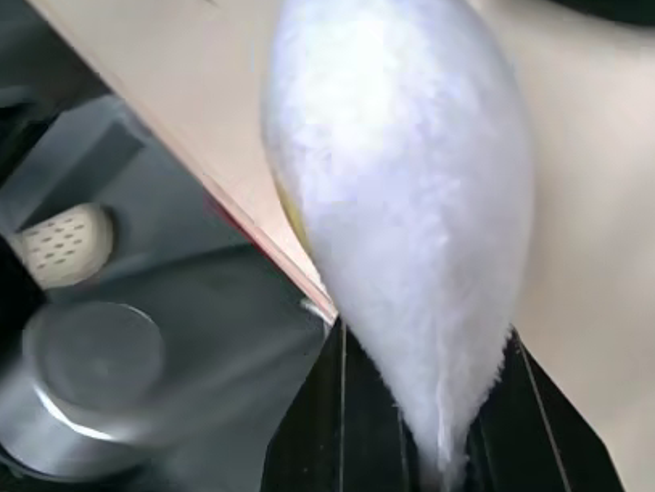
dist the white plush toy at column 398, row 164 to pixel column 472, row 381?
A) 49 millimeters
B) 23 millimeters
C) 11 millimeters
B) 23 millimeters

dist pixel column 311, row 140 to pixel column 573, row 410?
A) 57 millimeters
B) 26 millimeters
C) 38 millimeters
C) 38 millimeters

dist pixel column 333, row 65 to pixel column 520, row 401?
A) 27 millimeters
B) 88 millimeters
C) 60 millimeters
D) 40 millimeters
D) 40 millimeters

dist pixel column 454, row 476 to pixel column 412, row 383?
10 millimeters

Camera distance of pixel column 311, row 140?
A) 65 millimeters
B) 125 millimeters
A) 65 millimeters

